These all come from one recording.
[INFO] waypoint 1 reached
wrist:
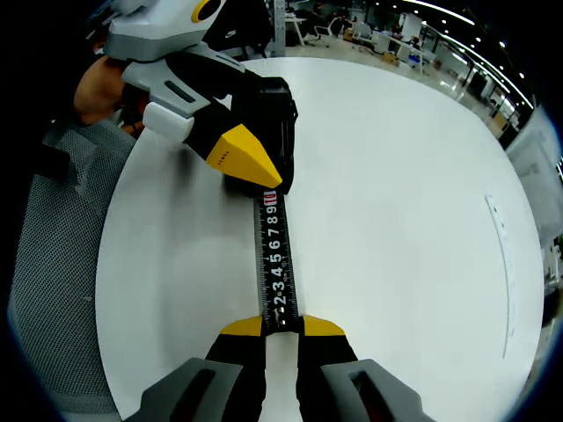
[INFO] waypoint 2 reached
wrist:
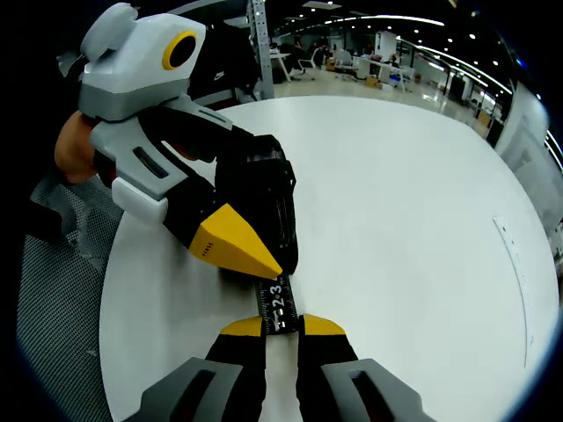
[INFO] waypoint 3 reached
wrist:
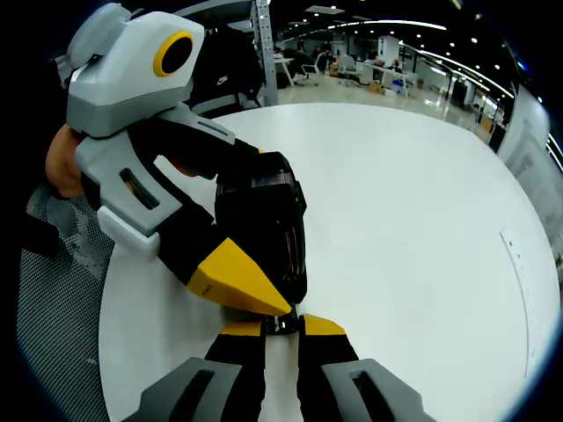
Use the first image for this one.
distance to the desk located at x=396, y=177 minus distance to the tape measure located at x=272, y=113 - 4.7 centimeters
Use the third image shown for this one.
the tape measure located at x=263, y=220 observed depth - 9.0 centimeters
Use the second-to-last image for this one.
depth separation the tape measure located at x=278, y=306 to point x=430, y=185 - 7.4 centimeters
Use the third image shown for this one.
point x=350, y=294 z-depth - 12.7 centimeters
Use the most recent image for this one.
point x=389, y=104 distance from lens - 235.4 centimeters
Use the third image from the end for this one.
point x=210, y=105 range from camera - 9.7 centimeters
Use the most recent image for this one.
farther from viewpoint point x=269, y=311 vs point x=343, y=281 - Point x=343, y=281
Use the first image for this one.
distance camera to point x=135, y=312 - 11.8 centimeters
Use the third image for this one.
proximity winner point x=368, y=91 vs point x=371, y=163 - Point x=371, y=163
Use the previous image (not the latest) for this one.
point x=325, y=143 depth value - 23.2 centimeters
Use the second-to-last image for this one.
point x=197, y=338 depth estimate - 11.5 centimeters
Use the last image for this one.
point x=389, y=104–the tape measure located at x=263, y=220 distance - 358.0 centimeters
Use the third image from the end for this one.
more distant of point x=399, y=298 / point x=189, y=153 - Point x=189, y=153
